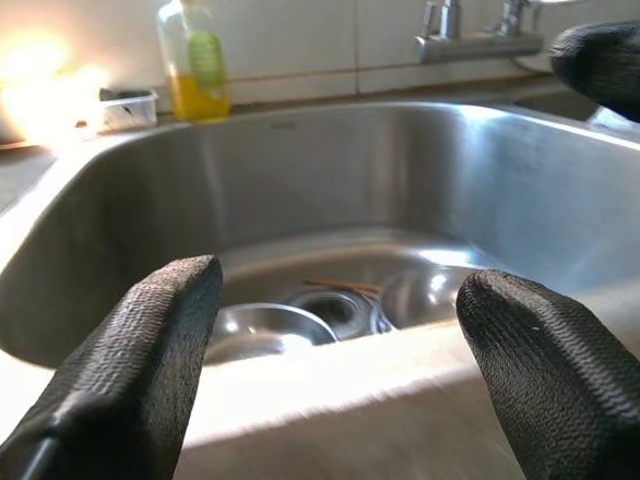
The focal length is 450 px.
Seen from the camera, the surface at (487, 145) lies at a depth of 50 cm.
Seen from the camera, of the surface at (583, 457) and the surface at (509, 128) the further one is the surface at (509, 128).
The nearer to the camera, of the surface at (593, 318) and the surface at (89, 86), is the surface at (593, 318).
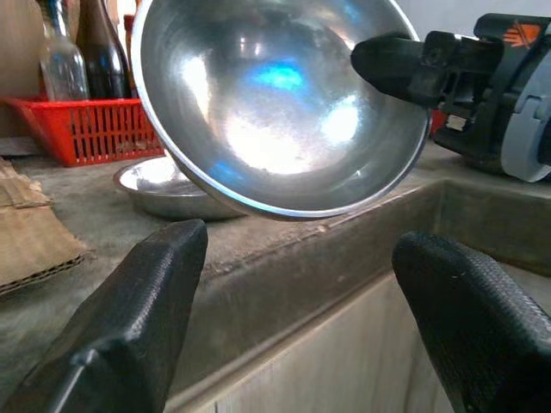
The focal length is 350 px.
Seen from the camera, the surface at (40, 241) lies at a depth of 22 cm.
Seen from the camera, of the surface at (440, 206) and the surface at (287, 283) the further one is the surface at (440, 206).
The nearer to the camera, of the surface at (357, 97) and the surface at (31, 199), is the surface at (357, 97).
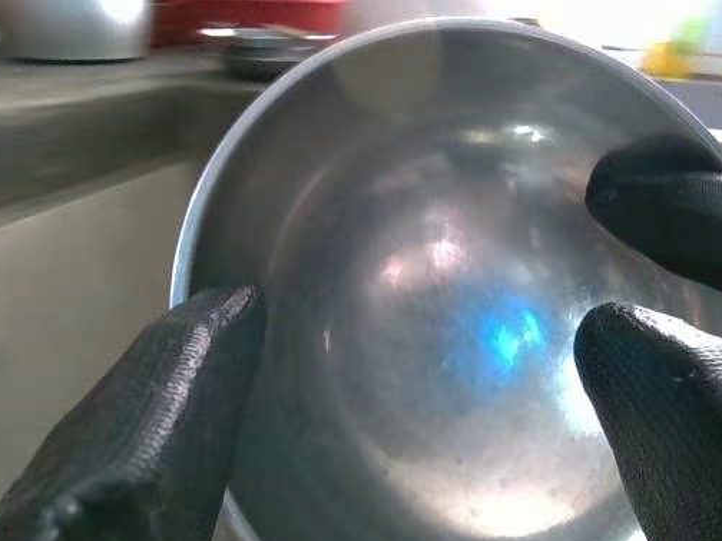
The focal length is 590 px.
Seen from the camera, the surface at (436, 208) lies at a depth of 17 cm.
Seen from the camera, of the surface at (484, 92) and the surface at (219, 398) the further one is the surface at (484, 92).
The nearer to the camera, of the surface at (583, 173) and the surface at (562, 17), is the surface at (583, 173).
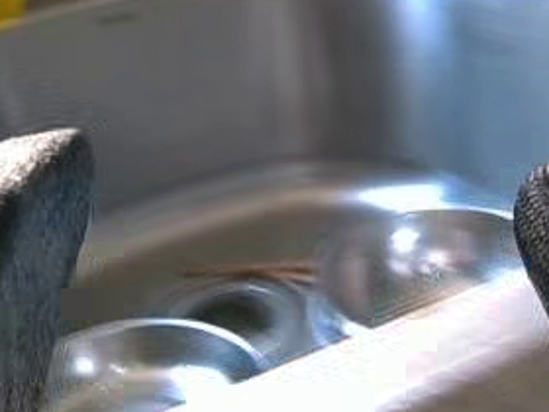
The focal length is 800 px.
Seen from the camera, the surface at (489, 55) lies at a depth of 55 cm.
Seen from the camera, of the surface at (504, 67) and the surface at (148, 222) the further one is the surface at (148, 222).
The nearer to the camera, of the surface at (12, 175) and the surface at (510, 116), is the surface at (12, 175).
